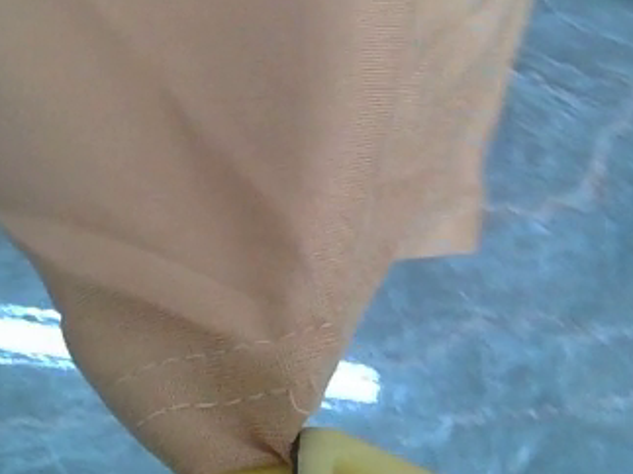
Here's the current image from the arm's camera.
What's the 3D distance the surface at (451, 251) to the surface at (361, 63)?
1. 2.4 in 2. 3.9 in
1.

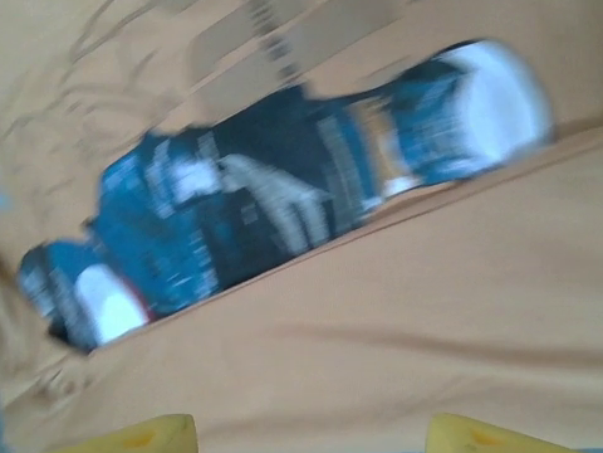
What's the 3D distance the surface at (366, 400) to the surface at (189, 389)?
1. 5.0 in 2. 1.1 in 3. 2.4 in 4. 10.4 in
1.

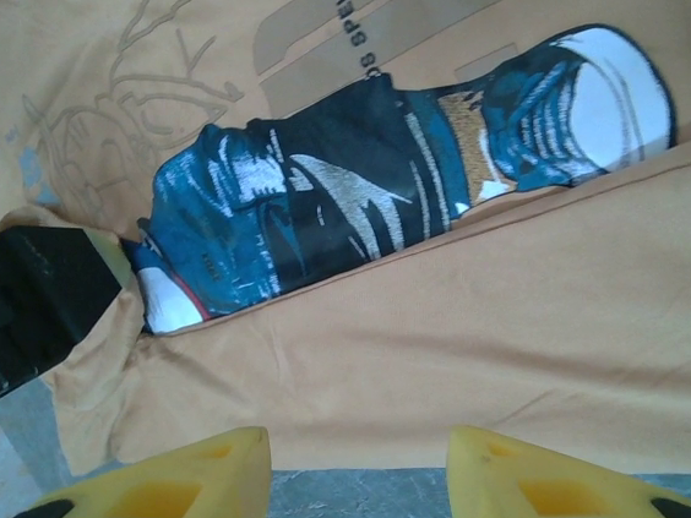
What's the 3D distance the surface at (690, 216) to the surface at (555, 325)?
1. 4.9 in 2. 3.3 in 3. 2.2 in
3.

